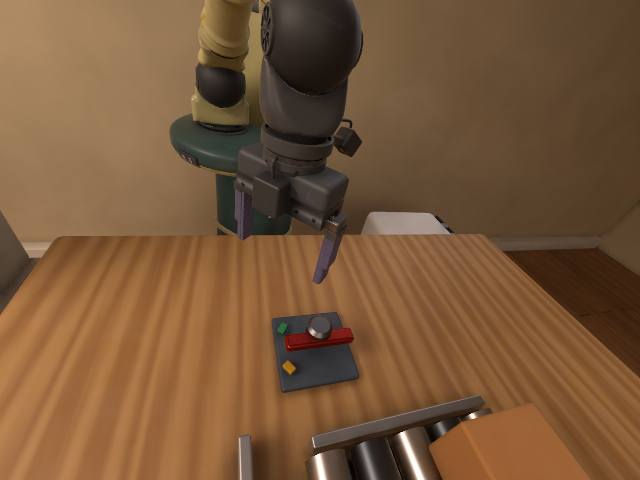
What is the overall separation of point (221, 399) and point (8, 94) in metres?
1.423

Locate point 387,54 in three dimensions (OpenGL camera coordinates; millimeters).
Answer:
(313, 859, -1270)

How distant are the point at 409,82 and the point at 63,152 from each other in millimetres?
1633

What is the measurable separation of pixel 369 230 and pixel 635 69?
79.51 inches

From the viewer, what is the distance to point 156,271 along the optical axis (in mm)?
626

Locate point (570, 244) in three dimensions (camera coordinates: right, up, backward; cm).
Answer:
(249.0, -4.5, -272.6)

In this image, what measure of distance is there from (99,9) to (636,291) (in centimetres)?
402.5

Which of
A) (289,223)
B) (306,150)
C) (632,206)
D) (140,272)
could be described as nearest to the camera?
(306,150)

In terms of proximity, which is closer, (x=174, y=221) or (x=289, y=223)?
(x=289, y=223)

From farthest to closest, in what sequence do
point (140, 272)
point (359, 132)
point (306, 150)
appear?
point (359, 132)
point (140, 272)
point (306, 150)

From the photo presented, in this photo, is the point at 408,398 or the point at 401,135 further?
the point at 401,135

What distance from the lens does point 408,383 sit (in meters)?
0.537

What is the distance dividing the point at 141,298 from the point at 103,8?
1075 millimetres

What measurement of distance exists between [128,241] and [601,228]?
3959 mm

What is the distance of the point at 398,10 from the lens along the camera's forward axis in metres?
1.171

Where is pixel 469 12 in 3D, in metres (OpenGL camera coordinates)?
(0.678, 1.031, -1.243)

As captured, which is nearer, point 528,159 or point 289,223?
point 289,223

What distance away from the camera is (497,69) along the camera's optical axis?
1447 mm

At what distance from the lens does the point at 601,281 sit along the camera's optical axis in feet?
7.934

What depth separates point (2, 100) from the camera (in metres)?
1.042

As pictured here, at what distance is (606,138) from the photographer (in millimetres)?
1981

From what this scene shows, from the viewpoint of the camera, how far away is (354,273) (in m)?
0.750

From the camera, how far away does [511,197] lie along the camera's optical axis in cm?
213.7
